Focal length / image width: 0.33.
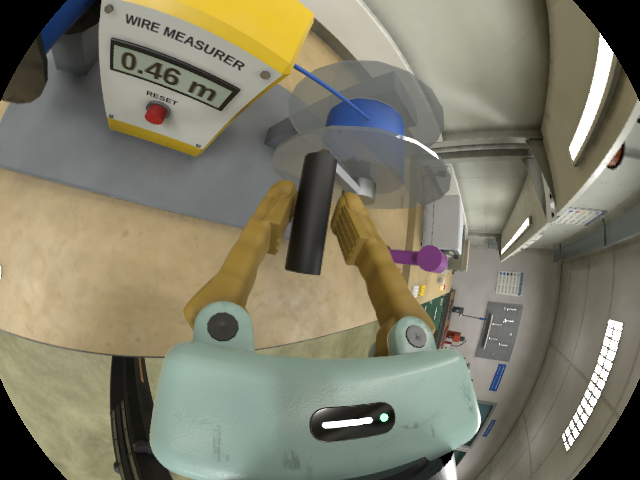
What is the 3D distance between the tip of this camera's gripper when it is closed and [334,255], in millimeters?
314

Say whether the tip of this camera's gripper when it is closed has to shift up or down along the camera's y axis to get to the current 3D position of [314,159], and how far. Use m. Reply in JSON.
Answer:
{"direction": "up", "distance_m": 0.027}

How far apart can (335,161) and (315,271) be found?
0.069 m

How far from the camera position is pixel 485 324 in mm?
2298

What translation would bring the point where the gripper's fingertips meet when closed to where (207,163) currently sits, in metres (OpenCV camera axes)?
(-0.138, -0.074, 0.092)

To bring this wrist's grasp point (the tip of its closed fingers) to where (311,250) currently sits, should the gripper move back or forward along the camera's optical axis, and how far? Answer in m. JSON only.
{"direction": "back", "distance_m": 0.018}

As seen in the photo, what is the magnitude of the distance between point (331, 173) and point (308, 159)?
1.7 centimetres

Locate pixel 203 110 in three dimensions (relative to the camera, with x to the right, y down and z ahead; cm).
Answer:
(-8.9, -9.9, 12.2)

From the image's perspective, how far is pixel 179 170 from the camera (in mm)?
200

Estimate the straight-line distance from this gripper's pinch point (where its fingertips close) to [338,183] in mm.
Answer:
35

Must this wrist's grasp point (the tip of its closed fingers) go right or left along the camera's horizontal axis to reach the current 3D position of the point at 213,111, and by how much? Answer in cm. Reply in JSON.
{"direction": "left", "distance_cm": 7.7}

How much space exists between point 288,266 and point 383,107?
0.526ft

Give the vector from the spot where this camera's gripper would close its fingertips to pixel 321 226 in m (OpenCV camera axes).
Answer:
(0.004, 0.014, -0.015)

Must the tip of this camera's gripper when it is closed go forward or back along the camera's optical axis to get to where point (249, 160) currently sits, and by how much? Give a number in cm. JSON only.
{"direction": "forward", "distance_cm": 13.6}

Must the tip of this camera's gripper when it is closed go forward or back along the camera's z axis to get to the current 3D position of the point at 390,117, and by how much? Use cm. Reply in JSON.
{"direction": "forward", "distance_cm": 2.5}

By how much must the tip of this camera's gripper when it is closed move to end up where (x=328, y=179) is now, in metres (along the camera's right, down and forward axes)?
(0.009, -0.014, -0.012)

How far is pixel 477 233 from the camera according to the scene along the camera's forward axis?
1969mm

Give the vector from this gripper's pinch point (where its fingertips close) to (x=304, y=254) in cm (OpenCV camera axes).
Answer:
(-0.5, 3.0, -1.9)

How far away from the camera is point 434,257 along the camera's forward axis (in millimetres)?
389

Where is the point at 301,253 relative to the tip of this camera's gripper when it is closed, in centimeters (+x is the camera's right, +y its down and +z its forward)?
(-0.7, 2.9, -1.9)
